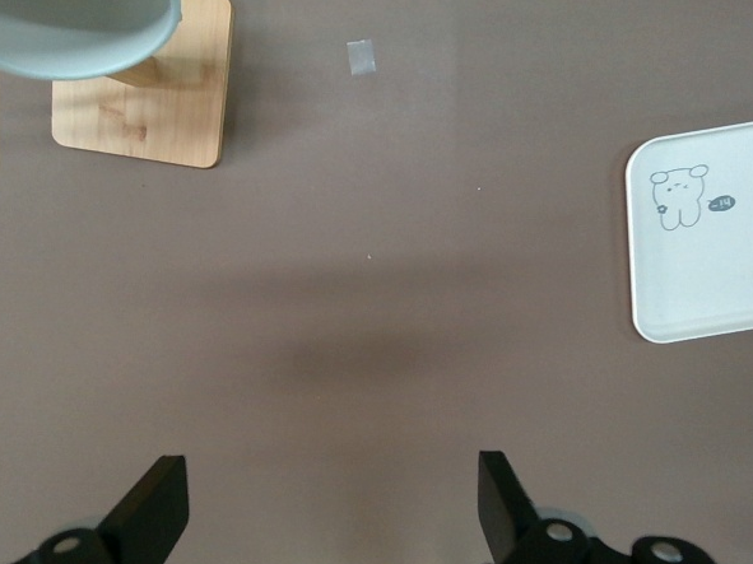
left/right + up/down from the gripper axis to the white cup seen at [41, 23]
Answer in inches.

Left: 6.0 inches; up: 7.2 inches

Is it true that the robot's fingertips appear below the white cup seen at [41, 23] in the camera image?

Yes

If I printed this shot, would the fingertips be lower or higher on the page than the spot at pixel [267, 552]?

Higher

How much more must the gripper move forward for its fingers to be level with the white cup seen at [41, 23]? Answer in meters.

0.097 meters

